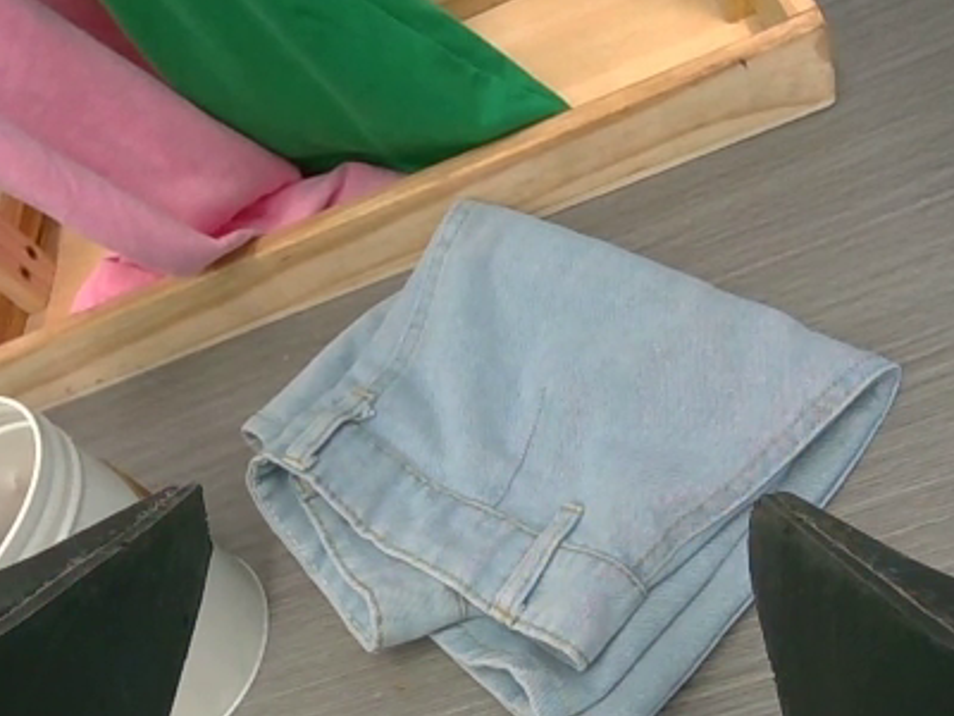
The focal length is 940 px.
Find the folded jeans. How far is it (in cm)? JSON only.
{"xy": [571, 414], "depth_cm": 43.2}
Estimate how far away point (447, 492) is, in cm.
42.9
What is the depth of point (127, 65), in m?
0.478
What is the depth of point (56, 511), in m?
0.339
